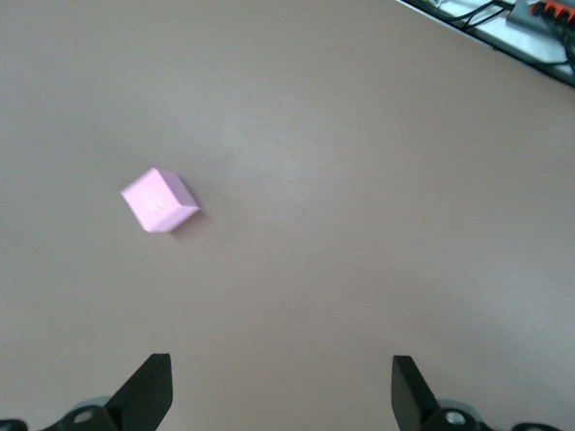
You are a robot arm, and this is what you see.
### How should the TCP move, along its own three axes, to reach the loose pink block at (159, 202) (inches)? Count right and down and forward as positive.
-7.2, -3.0, 13.3

